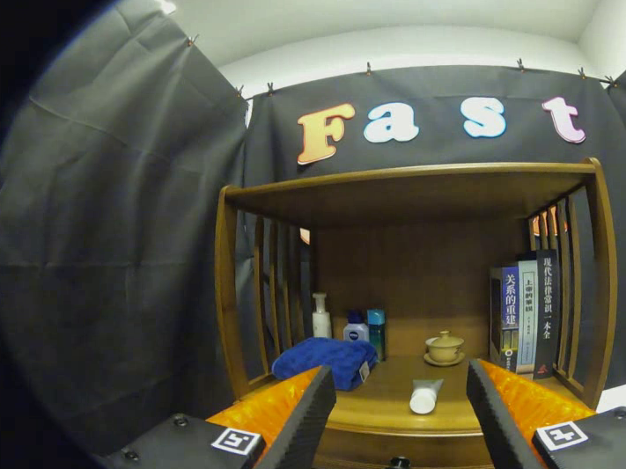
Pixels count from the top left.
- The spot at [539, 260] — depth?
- 37.4 centimetres
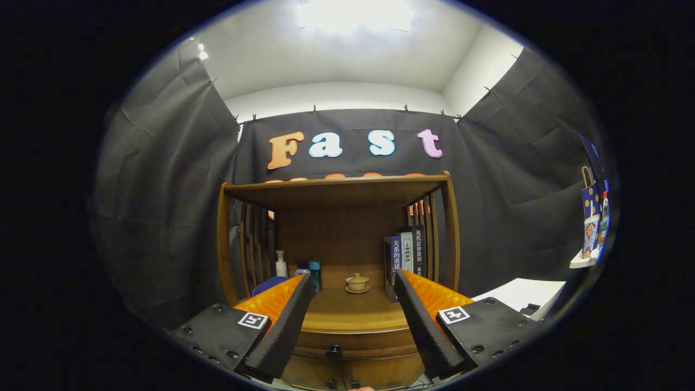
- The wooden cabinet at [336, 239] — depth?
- 69.5 centimetres
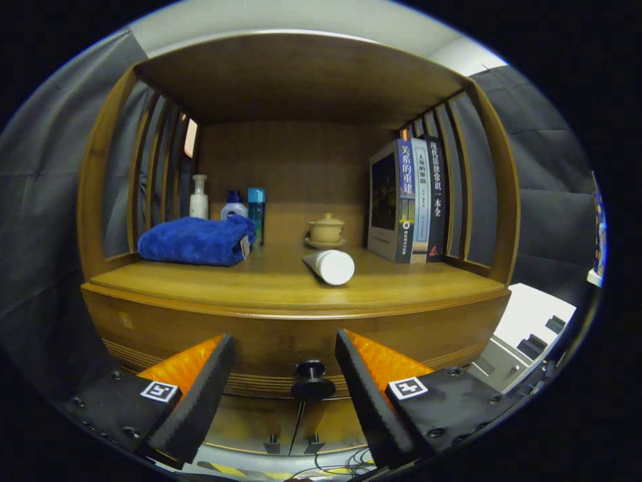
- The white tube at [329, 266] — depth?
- 23.4 centimetres
